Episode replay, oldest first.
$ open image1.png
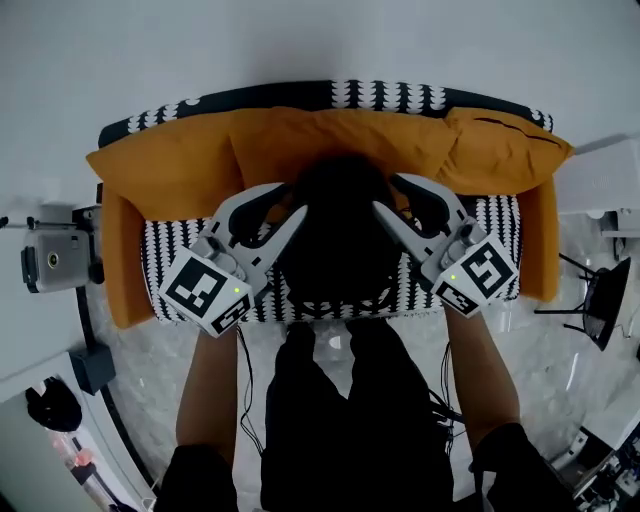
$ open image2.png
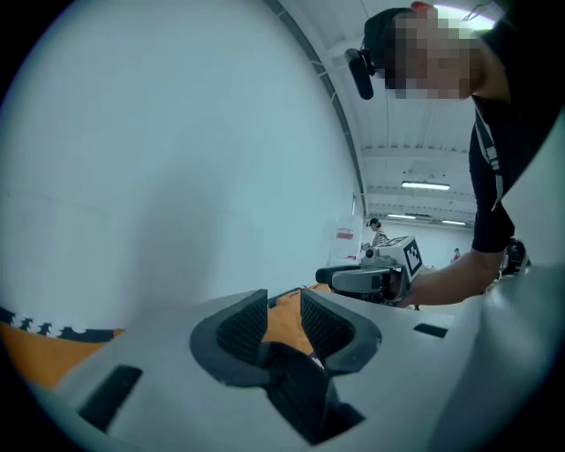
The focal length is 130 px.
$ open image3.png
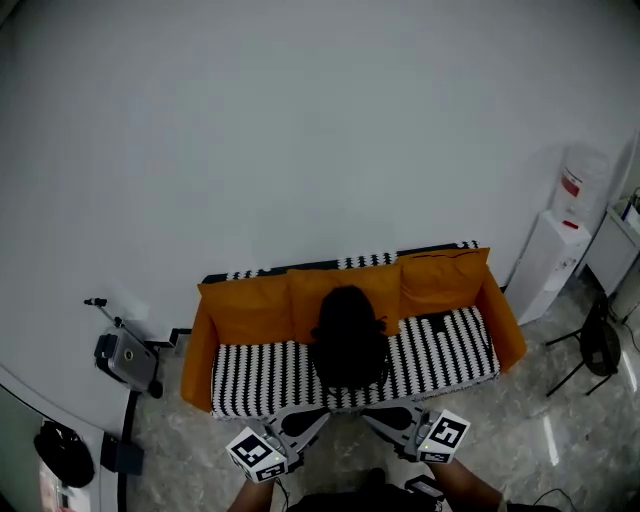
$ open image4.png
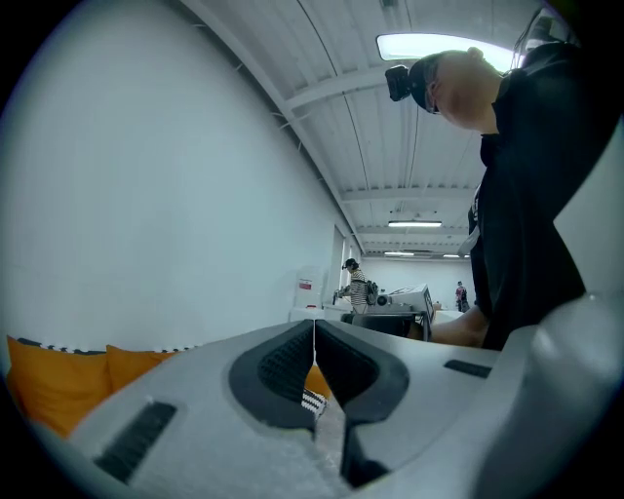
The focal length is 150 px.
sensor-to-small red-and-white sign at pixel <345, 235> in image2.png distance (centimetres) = 118.6
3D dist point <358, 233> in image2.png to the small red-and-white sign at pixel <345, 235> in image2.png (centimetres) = 13.3
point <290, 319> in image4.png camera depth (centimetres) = 137.9
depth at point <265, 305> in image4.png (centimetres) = 114.4
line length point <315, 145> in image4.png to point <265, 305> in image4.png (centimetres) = 177.3
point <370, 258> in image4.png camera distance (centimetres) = 448.0
